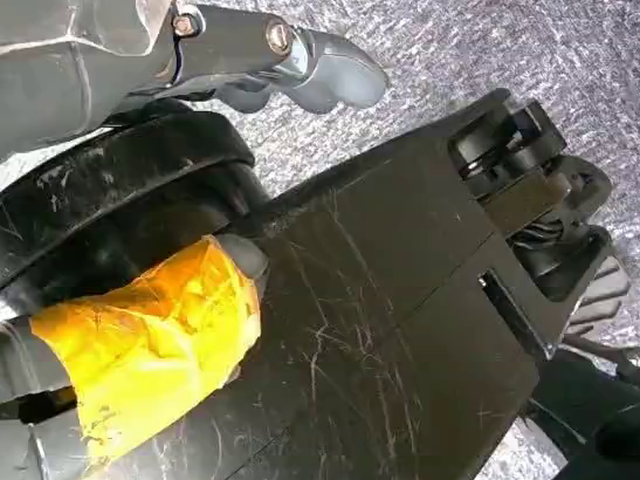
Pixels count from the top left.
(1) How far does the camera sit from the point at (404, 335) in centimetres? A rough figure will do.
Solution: I'd say 13 cm.
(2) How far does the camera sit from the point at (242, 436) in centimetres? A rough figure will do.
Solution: I'd say 11 cm.
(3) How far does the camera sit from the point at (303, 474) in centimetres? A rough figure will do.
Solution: I'd say 11 cm.
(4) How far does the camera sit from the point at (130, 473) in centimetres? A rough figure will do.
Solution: I'd say 10 cm.
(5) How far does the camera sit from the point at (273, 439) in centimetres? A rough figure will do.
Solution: I'd say 11 cm.
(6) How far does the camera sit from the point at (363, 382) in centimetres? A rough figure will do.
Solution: I'd say 12 cm.
